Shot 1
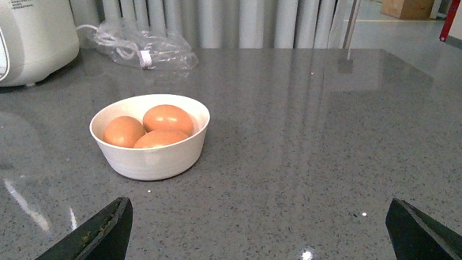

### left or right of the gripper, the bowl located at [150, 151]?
left

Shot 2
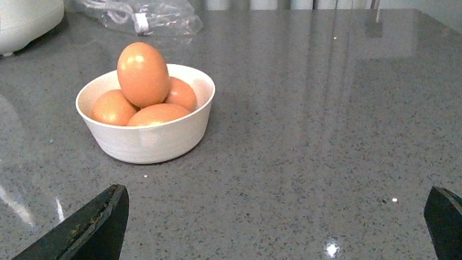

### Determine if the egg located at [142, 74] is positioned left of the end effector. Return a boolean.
true

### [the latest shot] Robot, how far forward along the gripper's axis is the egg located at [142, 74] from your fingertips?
20.1 cm

